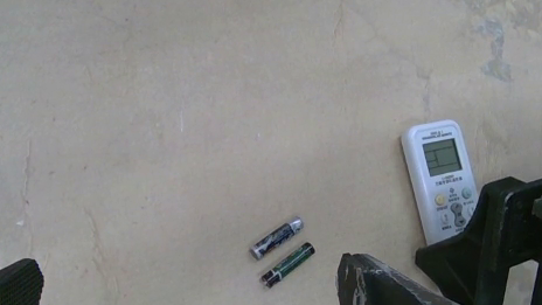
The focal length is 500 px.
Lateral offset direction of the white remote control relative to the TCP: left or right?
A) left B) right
B)
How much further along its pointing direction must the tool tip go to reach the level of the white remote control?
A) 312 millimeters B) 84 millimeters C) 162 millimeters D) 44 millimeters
C)
